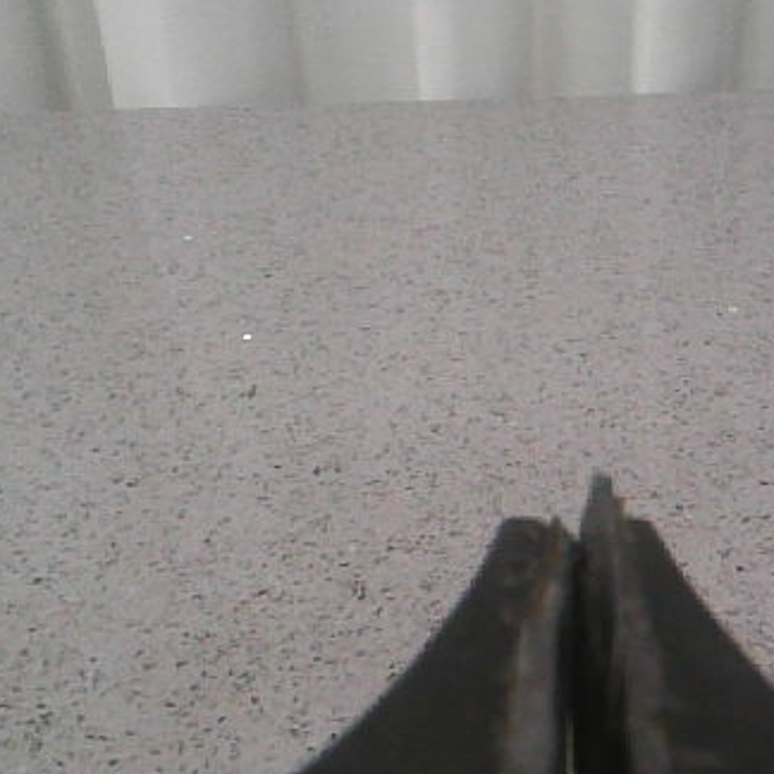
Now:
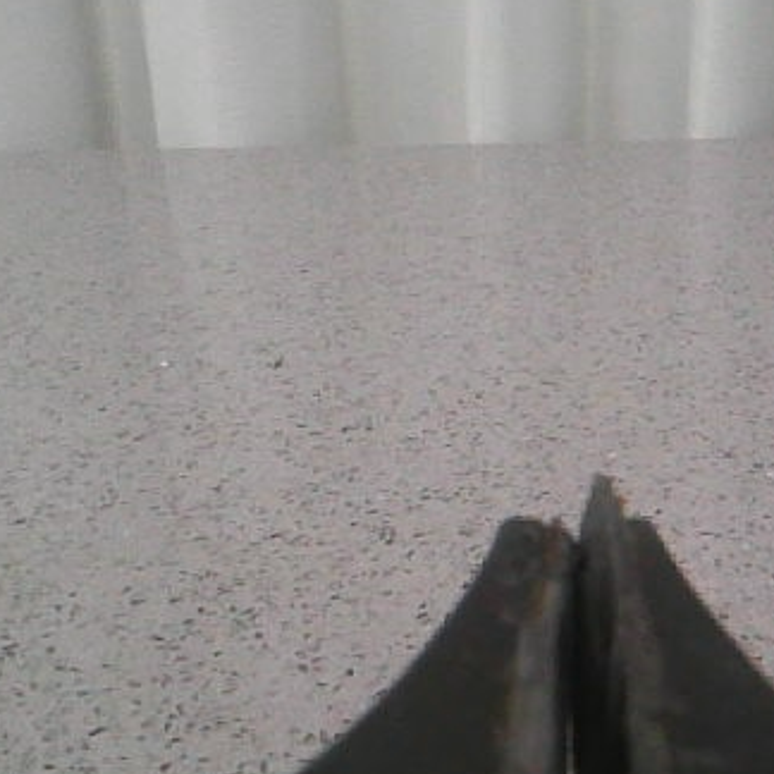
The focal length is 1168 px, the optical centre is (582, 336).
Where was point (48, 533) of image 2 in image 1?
[64, 594]
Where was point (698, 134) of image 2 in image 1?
[642, 89]
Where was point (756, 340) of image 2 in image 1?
[684, 358]
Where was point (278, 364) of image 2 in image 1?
[252, 393]
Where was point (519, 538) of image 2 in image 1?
on the gripper
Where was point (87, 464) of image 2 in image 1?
[89, 515]
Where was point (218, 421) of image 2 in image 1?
[202, 463]
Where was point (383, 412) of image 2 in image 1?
[350, 449]
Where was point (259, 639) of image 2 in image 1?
[255, 704]
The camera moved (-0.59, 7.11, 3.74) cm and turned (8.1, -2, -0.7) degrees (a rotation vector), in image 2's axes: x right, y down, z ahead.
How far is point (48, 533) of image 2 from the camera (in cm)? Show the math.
Same point in image 1: (64, 594)
Lens distortion: small
Without the rotation = (64, 594) rotated by (-8.1, 2, 0.7) degrees = (87, 762)
Shift in y = 762 − 533 = 229 px
Pixels from centre = 762 − 336 = 426 px
Depth = (focal length × move down − pixels from centre × move ahead) / shift = (1168 × 7.11 − 426 × 3.74) / 229 = (8304.48 − 1593.24) / 229 = 6711.24 / 229 = 29.3 cm
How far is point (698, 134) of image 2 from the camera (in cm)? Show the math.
Same point in image 1: (642, 89)
Lens distortion: small
Without the rotation = (642, 89) rotated by (-8.1, 2, 0.7) degrees = (683, 258)
Shift in y = 258 − 134 = 124 px
Pixels from centre = 258 − 336 = -78 px
Depth = (focal length × move down − pixels from centre × move ahead) / shift = (1168 × 7.11 − (-78) × 3.74) / 124 = (8304.48 − (-291.72)) / 124 = 8596.2 / 124 = 69.3 cm
